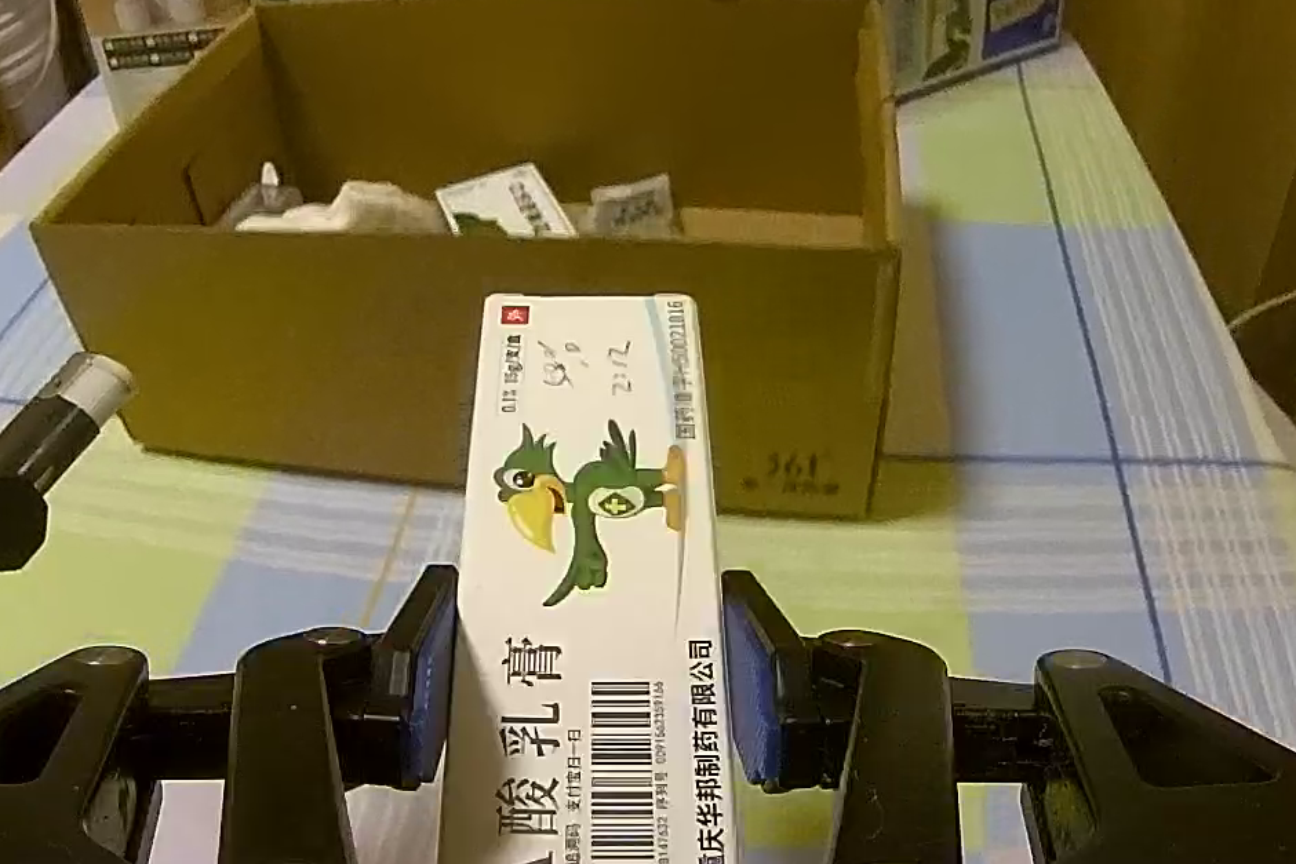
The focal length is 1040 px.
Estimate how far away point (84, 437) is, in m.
0.199
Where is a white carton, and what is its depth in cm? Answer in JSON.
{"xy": [586, 751], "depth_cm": 12.0}
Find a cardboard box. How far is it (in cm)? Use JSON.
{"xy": [264, 346], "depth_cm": 39.3}
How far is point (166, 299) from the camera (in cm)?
38.8
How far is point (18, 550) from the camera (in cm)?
17.7
